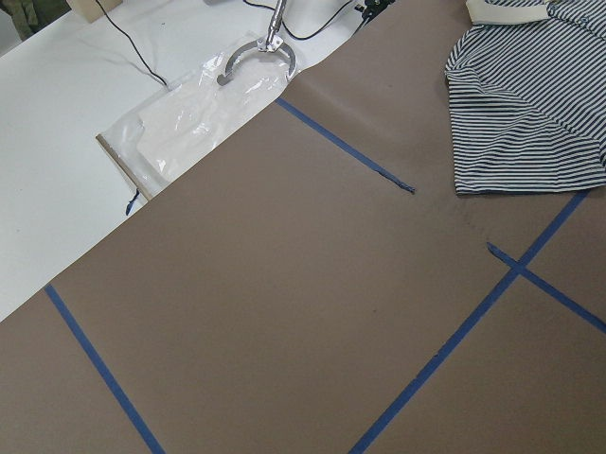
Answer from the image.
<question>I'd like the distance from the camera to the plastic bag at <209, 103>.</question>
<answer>I'd say 80.9 centimetres.</answer>
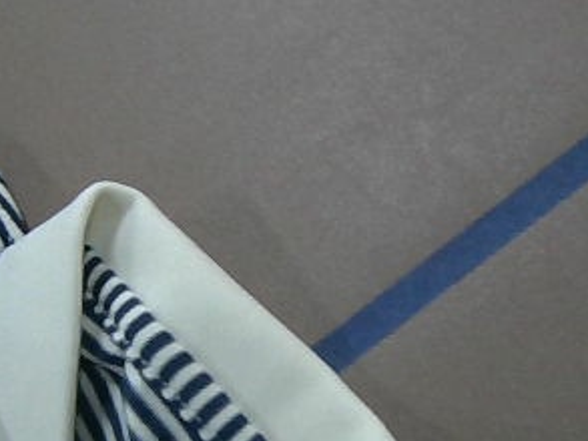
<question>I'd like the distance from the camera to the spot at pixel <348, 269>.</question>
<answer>I'd say 23.1 centimetres.</answer>
